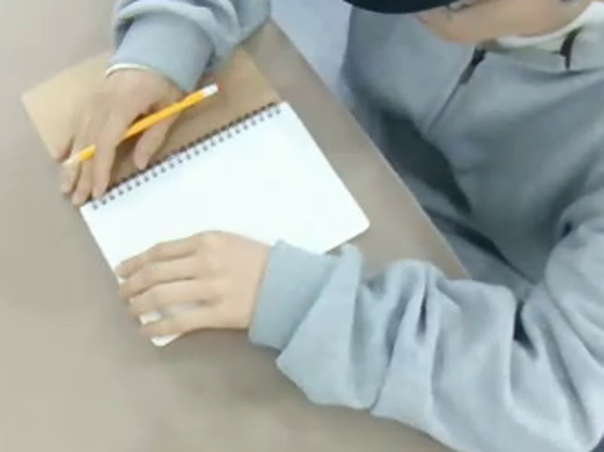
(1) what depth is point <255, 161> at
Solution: Approx. 585 mm.
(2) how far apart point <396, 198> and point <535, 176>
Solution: Approx. 126 mm.
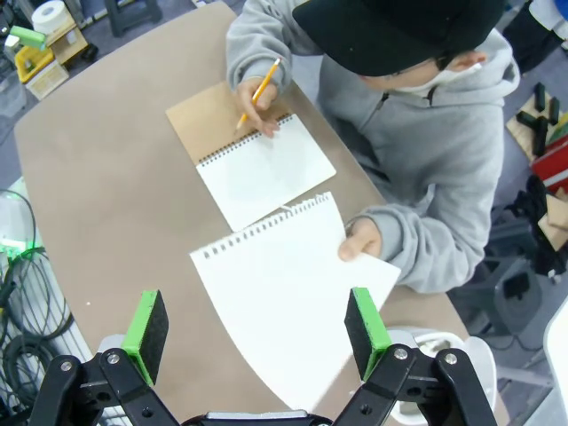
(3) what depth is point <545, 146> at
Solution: Approx. 1568 mm.
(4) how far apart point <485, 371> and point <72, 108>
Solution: Approx. 864 mm.
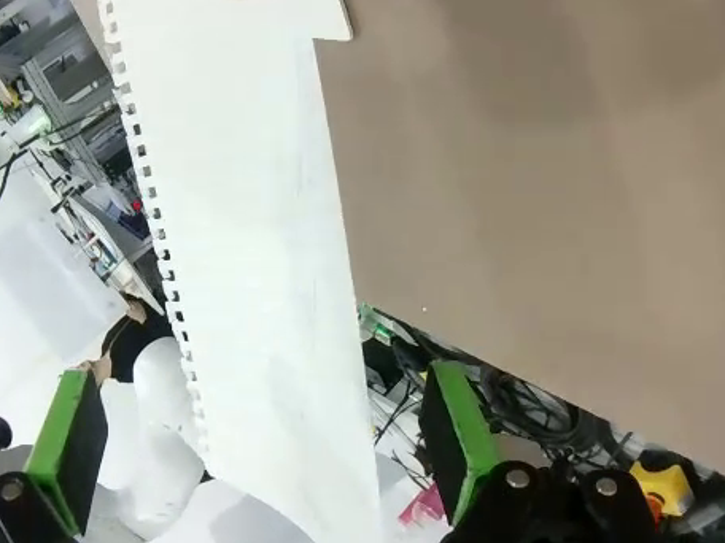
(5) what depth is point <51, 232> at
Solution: Approx. 2551 mm.
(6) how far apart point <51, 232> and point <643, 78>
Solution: Approx. 2842 mm.
